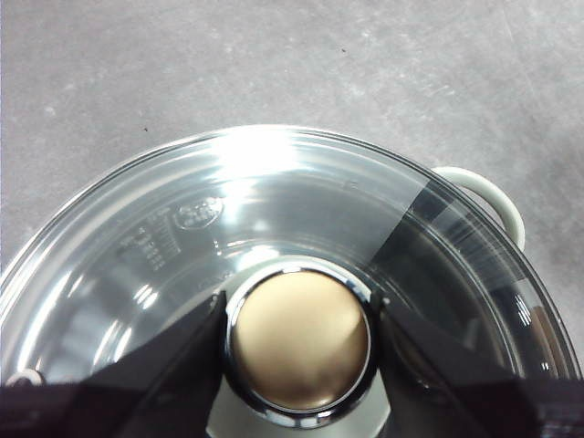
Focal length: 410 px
Can you tell how far the lid at pixel (275,210) is from the camera? [centimeters] Leave out the unit.
22.8

In this image, which is closer: the knob at pixel (298,340) or the point at (567,359)?
knob at pixel (298,340)

Find which of the point at (376,379) and the point at (91,57) lies farther from the camera.
point at (91,57)

How far does the lid at pixel (275,210) sit from the knob at pixel (298,340)? [centimeters] Leave out the unit.
12.2

